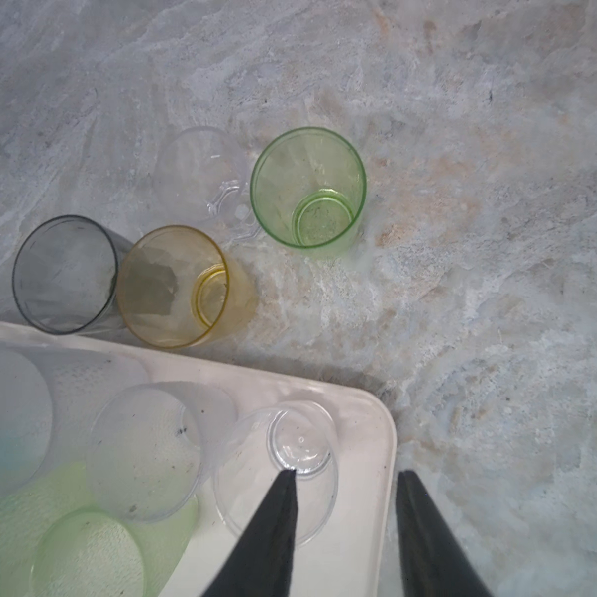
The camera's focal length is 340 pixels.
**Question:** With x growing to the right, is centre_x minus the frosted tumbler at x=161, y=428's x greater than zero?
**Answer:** yes

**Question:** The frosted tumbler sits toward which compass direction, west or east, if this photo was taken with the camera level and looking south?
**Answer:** east

